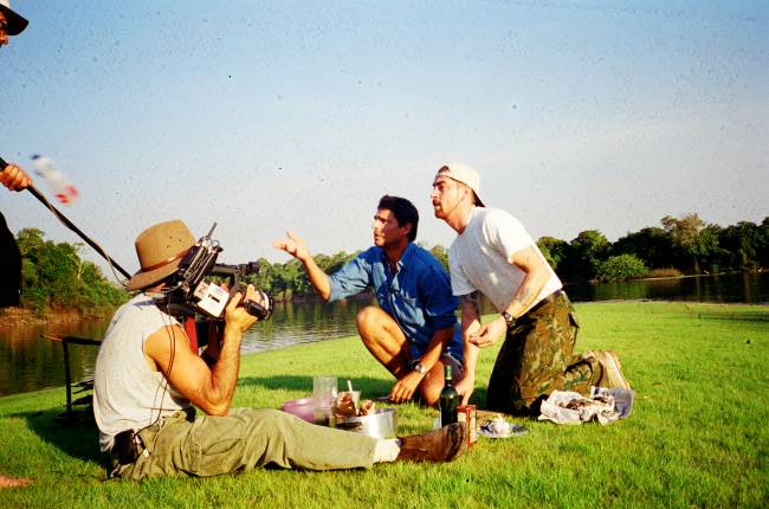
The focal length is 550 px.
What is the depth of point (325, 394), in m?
4.965
